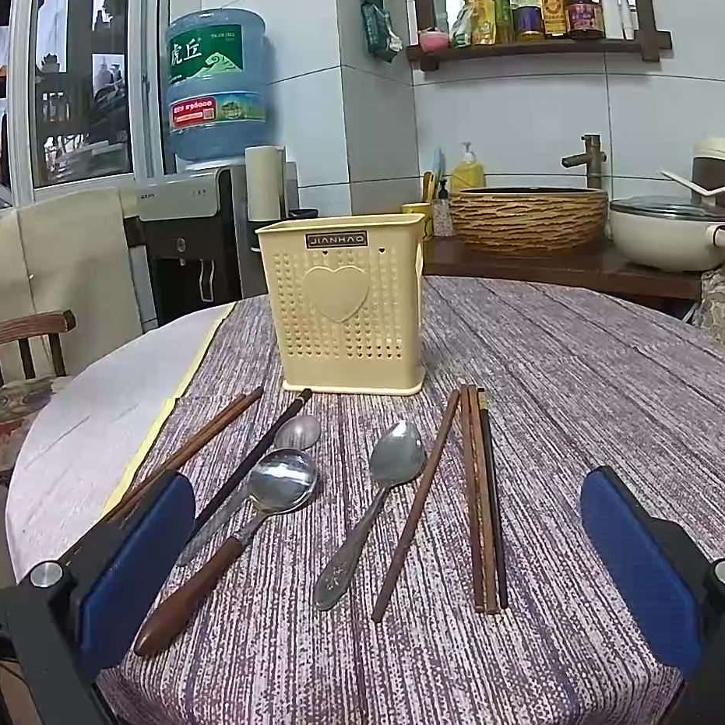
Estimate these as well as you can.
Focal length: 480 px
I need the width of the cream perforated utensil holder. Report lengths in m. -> 0.133
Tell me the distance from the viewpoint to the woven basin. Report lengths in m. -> 0.939
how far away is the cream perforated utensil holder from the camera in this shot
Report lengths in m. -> 0.398
